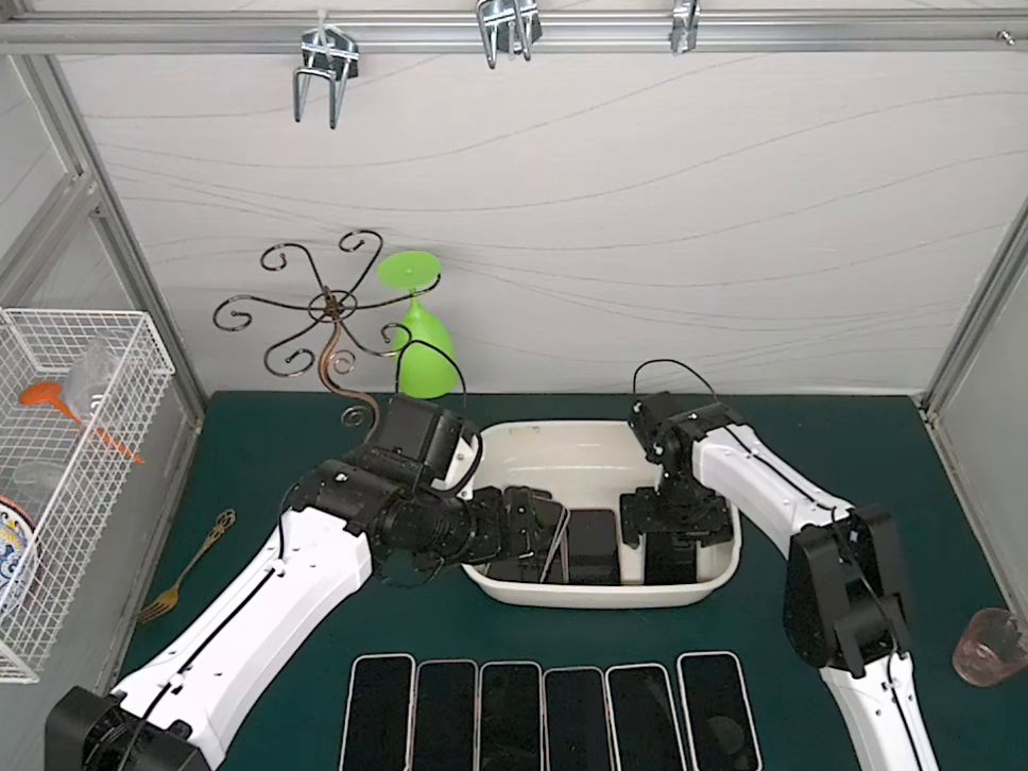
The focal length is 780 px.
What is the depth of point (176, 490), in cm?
118.5
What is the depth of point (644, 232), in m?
1.040
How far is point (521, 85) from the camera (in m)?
0.894
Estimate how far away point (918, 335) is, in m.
1.181
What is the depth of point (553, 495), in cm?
111.3
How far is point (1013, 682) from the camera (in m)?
0.923
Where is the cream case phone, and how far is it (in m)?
(641, 709), 0.904 m
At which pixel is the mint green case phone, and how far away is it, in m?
(509, 727), 0.890 m
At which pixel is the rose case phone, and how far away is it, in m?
(446, 696), 0.920 m
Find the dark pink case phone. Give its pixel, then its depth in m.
(715, 689), 0.934 m
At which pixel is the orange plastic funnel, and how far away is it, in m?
(45, 393), 0.788 m
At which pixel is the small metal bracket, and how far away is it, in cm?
(683, 36), 79.6 cm
